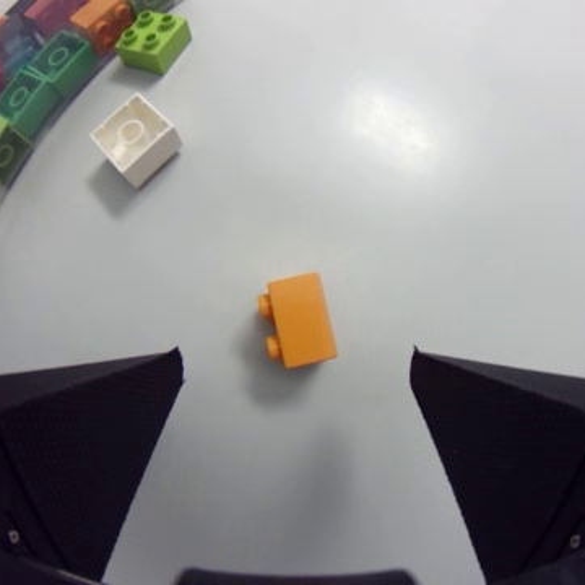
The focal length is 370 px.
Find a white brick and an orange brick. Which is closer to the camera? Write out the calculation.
White brick: pixel (137, 134), depth ≈ 15.2 cm
Orange brick: pixel (298, 319), depth ≈ 12.9 cm
Comparison: 12.9 < 15.2
Closer to the camera: orange brick
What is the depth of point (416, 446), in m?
0.149
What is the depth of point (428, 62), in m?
0.185
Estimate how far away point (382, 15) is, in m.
0.191
